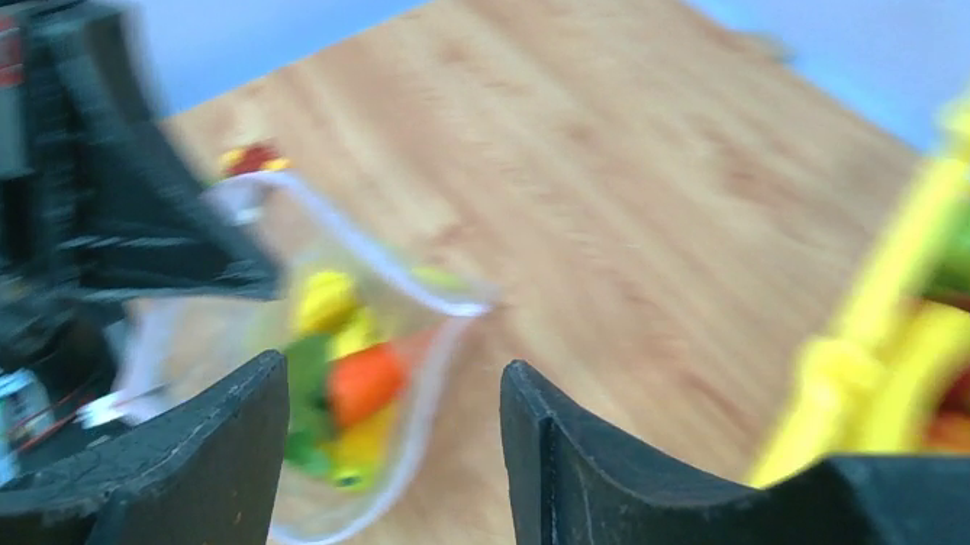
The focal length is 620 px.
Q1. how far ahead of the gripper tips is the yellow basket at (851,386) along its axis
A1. 39 mm

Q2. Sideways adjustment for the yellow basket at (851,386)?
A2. 167 mm right

